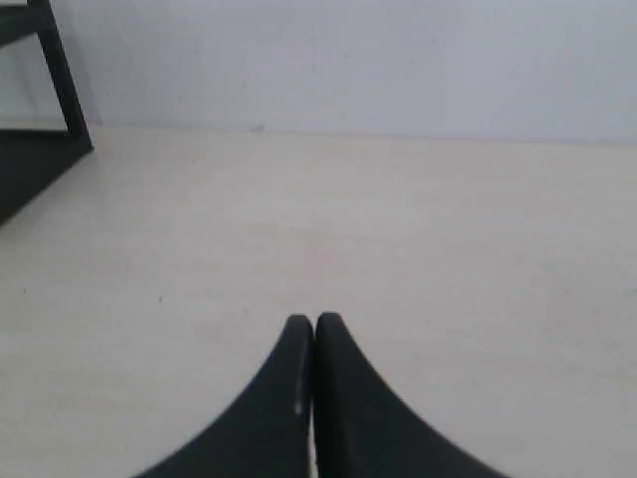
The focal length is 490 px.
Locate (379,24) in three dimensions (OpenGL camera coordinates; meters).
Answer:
(0.076, 0.235, -0.598)

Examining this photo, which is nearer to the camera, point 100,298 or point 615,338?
point 615,338

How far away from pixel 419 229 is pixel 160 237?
0.845ft

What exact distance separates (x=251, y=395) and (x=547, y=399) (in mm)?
297

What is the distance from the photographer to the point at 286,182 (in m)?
0.58

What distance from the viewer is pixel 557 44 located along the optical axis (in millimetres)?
578

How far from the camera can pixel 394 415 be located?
0.07 metres

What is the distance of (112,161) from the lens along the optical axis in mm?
641

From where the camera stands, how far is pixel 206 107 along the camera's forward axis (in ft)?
2.29

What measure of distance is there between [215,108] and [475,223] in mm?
398

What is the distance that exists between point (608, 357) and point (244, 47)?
52.8 cm

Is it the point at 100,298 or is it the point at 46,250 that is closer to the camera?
the point at 100,298

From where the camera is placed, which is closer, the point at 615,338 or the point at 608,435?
the point at 608,435

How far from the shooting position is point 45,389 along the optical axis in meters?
0.34

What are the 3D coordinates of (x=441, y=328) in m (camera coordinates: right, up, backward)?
(0.094, -0.083, -0.372)

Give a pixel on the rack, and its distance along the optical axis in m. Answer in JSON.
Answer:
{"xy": [29, 160], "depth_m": 0.610}

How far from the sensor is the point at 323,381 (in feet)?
0.30

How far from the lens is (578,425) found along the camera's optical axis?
30.1 centimetres
